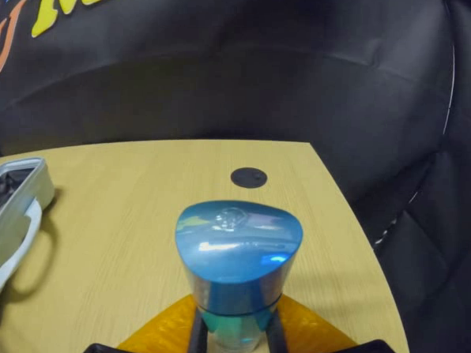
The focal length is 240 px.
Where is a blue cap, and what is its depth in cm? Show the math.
Position in the image: (239, 237)
Edges: (181, 257), (293, 257)
Size in the image = 293 - 181 = 112 px
True size ~ 3.7 cm
Depth = focal length * true size / size in the image = 240 * 3.7 / 112 = 7.9 cm
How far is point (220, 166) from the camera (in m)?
0.41
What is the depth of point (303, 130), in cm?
48.6
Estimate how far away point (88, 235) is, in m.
0.27
